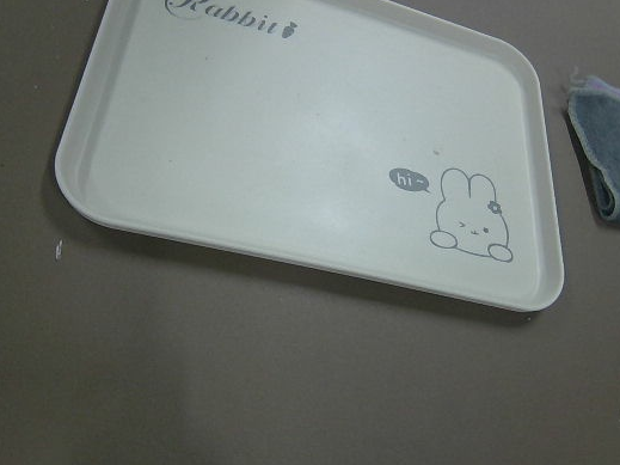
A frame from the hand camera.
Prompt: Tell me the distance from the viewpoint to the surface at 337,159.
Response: 13.8 inches

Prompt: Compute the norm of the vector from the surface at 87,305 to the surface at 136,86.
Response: 5.3 inches

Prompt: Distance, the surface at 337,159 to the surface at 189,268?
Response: 4.7 inches

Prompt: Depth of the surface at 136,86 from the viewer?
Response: 12.8 inches

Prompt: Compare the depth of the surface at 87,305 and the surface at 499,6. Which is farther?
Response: the surface at 499,6

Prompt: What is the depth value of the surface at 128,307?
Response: 10.7 inches

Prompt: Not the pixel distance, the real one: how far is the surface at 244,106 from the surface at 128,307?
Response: 5.7 inches

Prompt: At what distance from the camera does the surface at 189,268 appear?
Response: 11.5 inches

